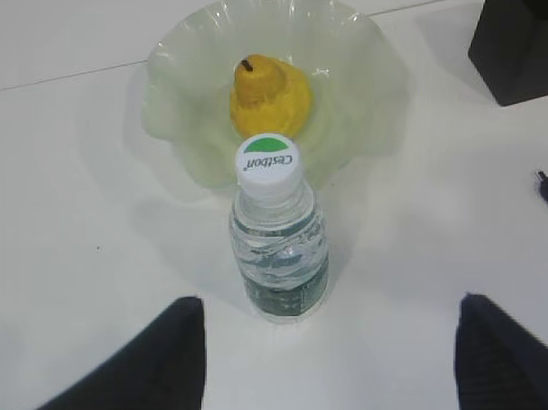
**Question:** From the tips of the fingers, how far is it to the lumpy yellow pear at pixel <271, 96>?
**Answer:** about 329 mm

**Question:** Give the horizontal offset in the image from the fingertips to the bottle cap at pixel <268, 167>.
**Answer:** 28 mm to the left

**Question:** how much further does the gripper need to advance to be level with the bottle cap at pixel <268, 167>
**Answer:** about 145 mm

